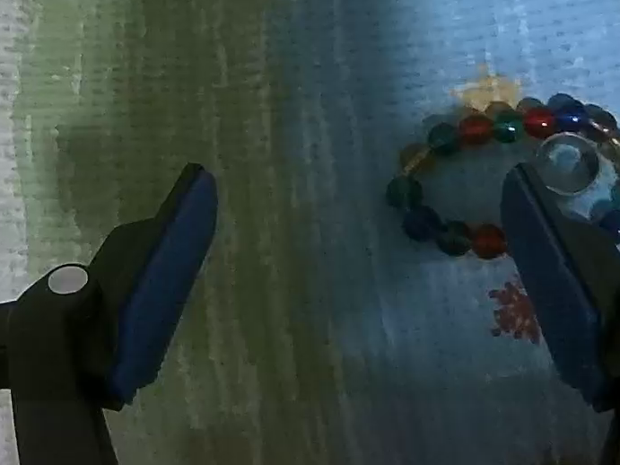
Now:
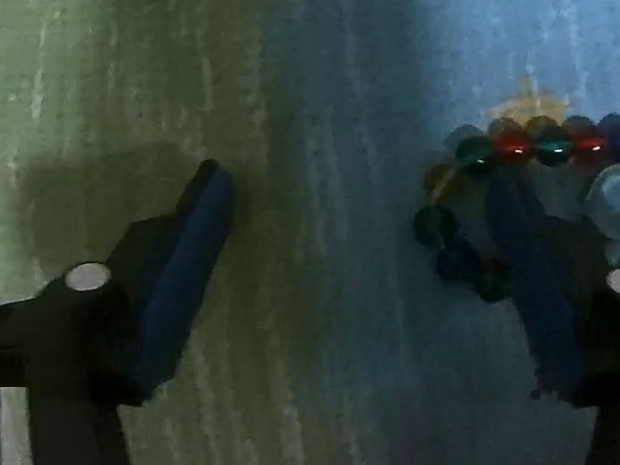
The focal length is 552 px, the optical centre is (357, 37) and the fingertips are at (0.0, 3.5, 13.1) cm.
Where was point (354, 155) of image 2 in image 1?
[340, 123]
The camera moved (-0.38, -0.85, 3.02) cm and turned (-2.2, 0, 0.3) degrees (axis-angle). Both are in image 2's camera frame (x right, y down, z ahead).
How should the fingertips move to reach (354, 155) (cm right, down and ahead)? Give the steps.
In image 1: (340, 123)
Lens distortion: small
With the camera's turn undone = (340, 123) rotated by (2.2, 0, -0.3) degrees = (340, 101)
Parallax in y = 101 − 155 = -54 px
Pixels from centre = 101 − 37 = 64 px
Depth = (focal length × move down − pixels from centre × move ahead) ÷ parallax = (552 × (-0.85) − 64 × 3.02) ÷ (-54) = (-469.2 − 193.28) ÷ (-54) = -662.48 ÷ (-54) = 12.3 cm
Right of the camera = (x − centre x) × depth ÷ focal length = (354 − 357) × 12.3 ÷ 552 = -0.1 cm
Down from the camera = (y − centre y) × depth ÷ focal length = (155 − 37) × 12.3 ÷ 552 = 2.6 cm
Offset = (right, down, depth) − fingertips = (-0.1, 2.6, 12.3) − (0.0, 3.5, 13.1) = (-0.1, -0.9, -0.8) cm
Between the fingers? yes
